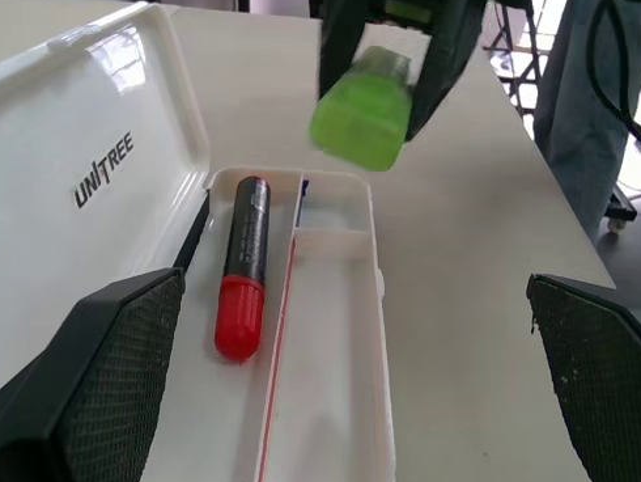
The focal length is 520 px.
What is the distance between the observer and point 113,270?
18.7 centimetres

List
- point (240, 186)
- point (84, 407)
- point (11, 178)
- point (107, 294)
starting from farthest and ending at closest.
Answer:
1. point (240, 186)
2. point (11, 178)
3. point (107, 294)
4. point (84, 407)

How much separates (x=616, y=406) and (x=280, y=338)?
0.14 m

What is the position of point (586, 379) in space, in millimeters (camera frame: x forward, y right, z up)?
(80, 42, -22)

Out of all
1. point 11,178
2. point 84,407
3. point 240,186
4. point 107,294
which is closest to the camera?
point 84,407

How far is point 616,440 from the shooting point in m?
0.07

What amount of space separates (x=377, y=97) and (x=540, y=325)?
11.0 cm

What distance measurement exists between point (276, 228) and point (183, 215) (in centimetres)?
4.6

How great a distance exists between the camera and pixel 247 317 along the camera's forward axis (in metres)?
0.20

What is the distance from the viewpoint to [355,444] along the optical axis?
0.16 m

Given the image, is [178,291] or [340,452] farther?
[340,452]

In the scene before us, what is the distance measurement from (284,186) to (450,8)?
5.24 inches

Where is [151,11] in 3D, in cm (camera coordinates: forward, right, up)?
(22.2, -7.2, 9.8)

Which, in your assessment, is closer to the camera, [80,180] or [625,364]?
[625,364]

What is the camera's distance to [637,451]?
6.7 centimetres

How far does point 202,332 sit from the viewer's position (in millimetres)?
201

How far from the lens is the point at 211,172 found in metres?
0.32

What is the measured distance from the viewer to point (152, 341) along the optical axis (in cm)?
8.5

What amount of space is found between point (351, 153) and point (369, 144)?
0.01 meters

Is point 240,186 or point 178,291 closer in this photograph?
point 178,291

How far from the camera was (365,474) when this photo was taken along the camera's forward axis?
15.4 cm

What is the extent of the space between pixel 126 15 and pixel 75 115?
58 mm

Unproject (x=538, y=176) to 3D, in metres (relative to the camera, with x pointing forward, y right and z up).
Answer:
(0.355, 0.150, 0.045)
